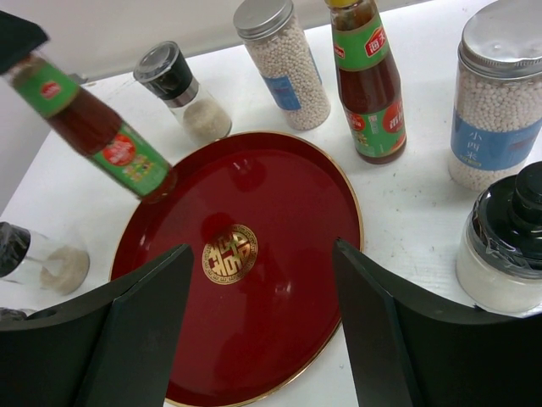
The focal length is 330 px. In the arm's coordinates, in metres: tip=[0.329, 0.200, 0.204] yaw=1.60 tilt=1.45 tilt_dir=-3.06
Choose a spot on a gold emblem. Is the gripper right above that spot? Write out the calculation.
Gold emblem: pixel (229, 258)
Where the gripper would land: (349, 329)
Offset right in the image ≈ -0.123 m
Offset up in the image ≈ 0.087 m
Image right, in the arm's axes = (cos(yaw), sin(yaw)) = (cos(1.60), sin(1.60)) = (-0.029, 1.000)
Image up, in the arm's axes = (-sin(yaw), cos(yaw)) = (-1.000, -0.029)
Move = offset right × image right + offset up × image up = -0.123 × (-0.029, 1.000) + 0.087 × (-1.000, -0.029) = (-0.083, -0.126) m
Goal = tip + move = (0.329, 0.200) + (-0.083, -0.126) = (0.246, 0.074) m
Length of the move = √((-0.083)² + (-0.126)²) = 0.151 m
Lined up (within 0.02 m)? 0.151 ≥ 0.02, so no
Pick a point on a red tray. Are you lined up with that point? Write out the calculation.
Red tray: pixel (260, 203)
Where the gripper would land: (349, 329)
Offset right in the image ≈ -0.084 m
Offset up in the image ≈ 0.147 m
Image right, in the arm's axes = (cos(yaw), sin(yaw)) = (cos(1.60), sin(1.60)) = (-0.029, 1.000)
Image up, in the arm's axes = (-sin(yaw), cos(yaw)) = (-1.000, -0.029)
Move = offset right × image right + offset up × image up = -0.084 × (-0.029, 1.000) + 0.147 × (-1.000, -0.029) = (-0.145, -0.088) m
Goal = tip + move = (0.329, 0.200) + (-0.145, -0.088) = (0.184, 0.112) m
Length of the move = √((-0.145)² + (-0.088)²) = 0.170 m
Lined up (within 0.02 m)? 0.170 ≥ 0.02, so no
